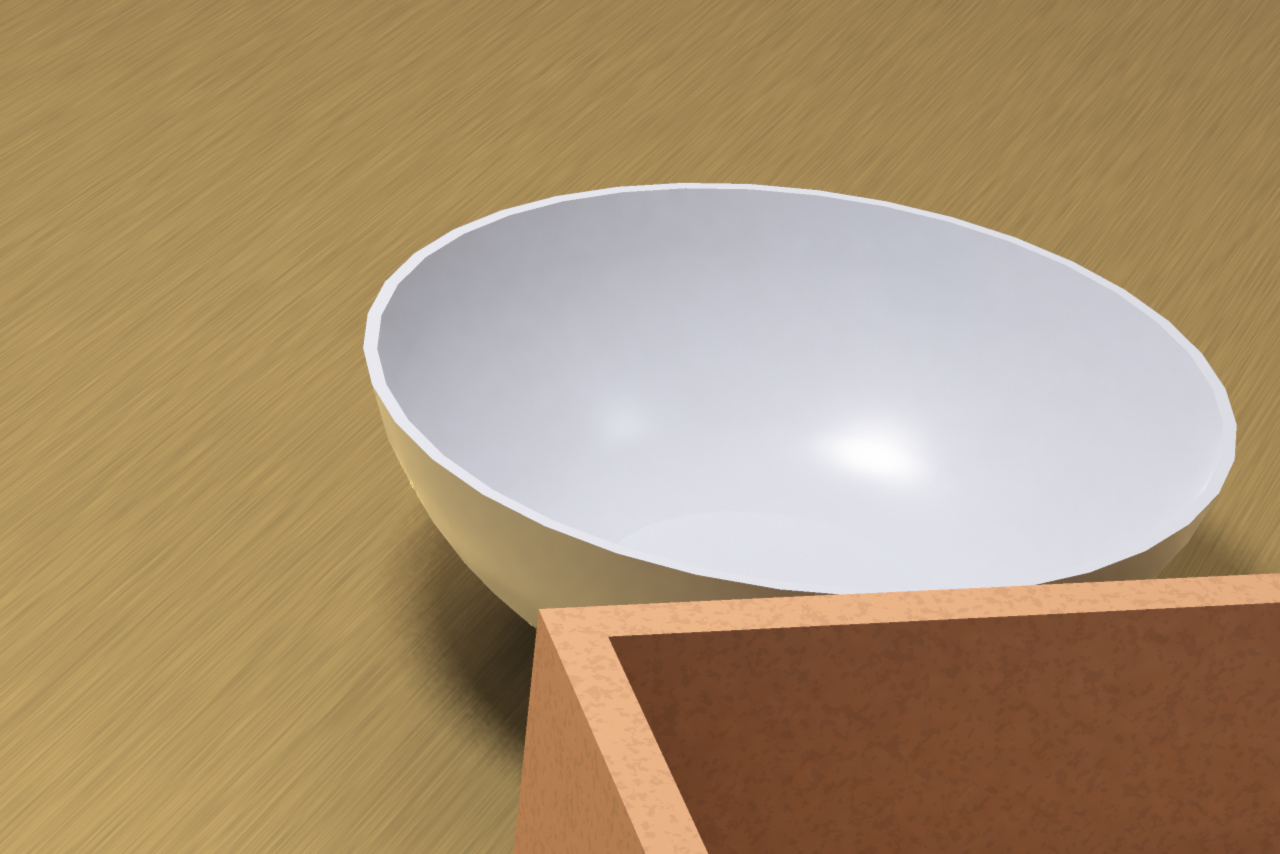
distance camera to the bowl @ 784,402 (centimetres): 89.0
d(the bowl @ 784,402, the spot at pixel 633,246) (centimetres): 5.3
the spot at pixel 633,246 distance from viewpoint (centimetres): 88.6
the spot at pixel 1113,352 farther than the spot at pixel 1022,780 by (centimetres): 13.7
the spot at pixel 652,417 depth from viewpoint (centimetres): 88.2
